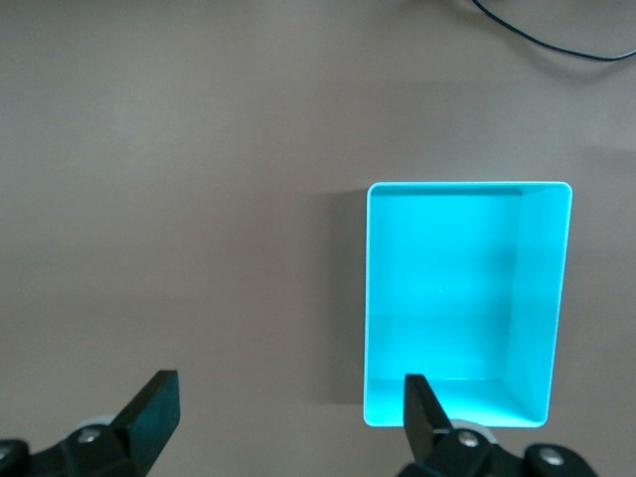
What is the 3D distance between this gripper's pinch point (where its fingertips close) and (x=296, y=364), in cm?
46.1

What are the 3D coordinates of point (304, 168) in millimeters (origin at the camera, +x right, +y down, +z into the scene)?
(-23, -102, 550)

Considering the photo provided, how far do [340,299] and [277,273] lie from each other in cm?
10.2

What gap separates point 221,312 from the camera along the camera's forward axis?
23.28 inches

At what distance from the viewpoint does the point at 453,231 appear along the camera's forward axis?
0.561m

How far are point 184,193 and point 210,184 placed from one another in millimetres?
41

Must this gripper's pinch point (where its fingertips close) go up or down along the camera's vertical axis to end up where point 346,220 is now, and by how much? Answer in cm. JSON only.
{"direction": "up", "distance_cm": 8.9}

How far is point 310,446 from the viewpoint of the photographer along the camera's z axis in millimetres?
629

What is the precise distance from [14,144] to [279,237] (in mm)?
408

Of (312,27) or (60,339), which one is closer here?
(312,27)

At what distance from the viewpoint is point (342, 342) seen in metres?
0.595

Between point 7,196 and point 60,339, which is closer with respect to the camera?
point 7,196

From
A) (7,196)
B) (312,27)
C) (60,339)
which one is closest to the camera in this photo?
(312,27)

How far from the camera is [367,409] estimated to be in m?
0.528

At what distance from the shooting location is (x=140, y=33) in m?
0.524

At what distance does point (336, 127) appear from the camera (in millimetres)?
539

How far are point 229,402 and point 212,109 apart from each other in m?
0.453

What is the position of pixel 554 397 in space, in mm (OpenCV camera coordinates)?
(369, 250, 601)

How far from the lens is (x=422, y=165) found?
1.788 feet

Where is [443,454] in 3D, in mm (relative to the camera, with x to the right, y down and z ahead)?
(32, 55, 99)

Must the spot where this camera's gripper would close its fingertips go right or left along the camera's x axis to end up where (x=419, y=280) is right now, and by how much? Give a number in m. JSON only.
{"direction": "right", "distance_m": 0.160}

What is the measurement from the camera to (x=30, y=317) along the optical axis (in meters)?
0.600

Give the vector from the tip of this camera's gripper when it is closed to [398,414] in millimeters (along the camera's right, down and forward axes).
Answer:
(119, 181, 362)

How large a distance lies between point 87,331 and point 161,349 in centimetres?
11.9

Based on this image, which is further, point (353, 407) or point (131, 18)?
point (353, 407)

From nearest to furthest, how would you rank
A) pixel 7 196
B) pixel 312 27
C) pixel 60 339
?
pixel 312 27 → pixel 7 196 → pixel 60 339

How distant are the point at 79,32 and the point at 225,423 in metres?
0.622
